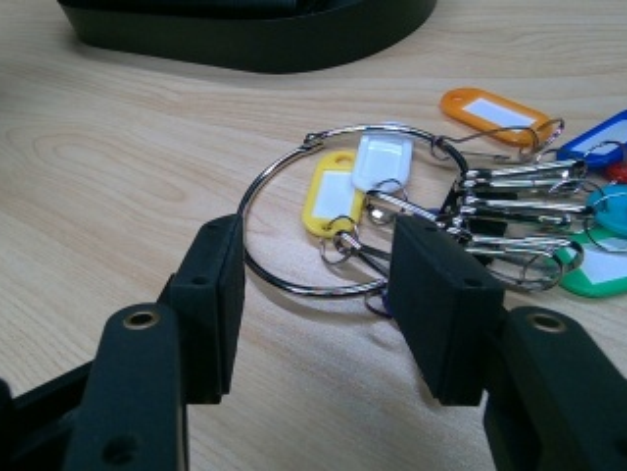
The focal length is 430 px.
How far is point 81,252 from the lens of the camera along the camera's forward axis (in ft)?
0.57

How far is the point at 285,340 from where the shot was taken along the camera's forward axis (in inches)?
5.37

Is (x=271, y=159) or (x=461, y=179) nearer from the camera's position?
(x=461, y=179)

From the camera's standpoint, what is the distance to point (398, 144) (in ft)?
0.59

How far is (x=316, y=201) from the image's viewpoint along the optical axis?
0.17 m

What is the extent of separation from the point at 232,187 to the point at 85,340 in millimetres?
84

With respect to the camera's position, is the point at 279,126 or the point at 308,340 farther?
the point at 279,126

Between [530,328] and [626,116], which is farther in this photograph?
[626,116]

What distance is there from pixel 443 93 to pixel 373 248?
9.5 centimetres

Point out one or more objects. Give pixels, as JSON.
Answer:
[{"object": "key ring", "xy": [261, 193]}]

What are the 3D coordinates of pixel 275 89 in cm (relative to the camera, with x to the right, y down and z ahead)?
(-2.1, -7.8, 22.7)

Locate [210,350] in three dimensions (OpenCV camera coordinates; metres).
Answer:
(-0.018, 0.020, 0.074)

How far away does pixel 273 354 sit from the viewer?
0.440 ft

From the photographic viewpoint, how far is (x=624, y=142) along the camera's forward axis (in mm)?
155

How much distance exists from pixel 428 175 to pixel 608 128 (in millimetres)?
69

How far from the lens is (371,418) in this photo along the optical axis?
0.388 feet

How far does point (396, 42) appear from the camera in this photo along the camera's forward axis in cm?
23.6

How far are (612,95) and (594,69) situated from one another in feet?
0.06
